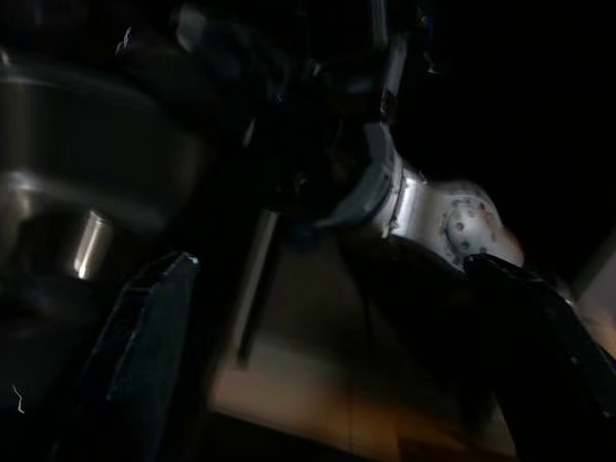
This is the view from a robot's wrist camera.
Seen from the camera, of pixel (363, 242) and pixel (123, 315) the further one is pixel (363, 242).
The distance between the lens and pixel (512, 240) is 10.7 inches.
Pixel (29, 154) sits 24.6 inches from the camera.
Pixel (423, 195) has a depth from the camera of 9.9 inches.
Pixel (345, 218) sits 9.3 inches from the camera.
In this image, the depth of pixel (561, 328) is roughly 2.9 inches.
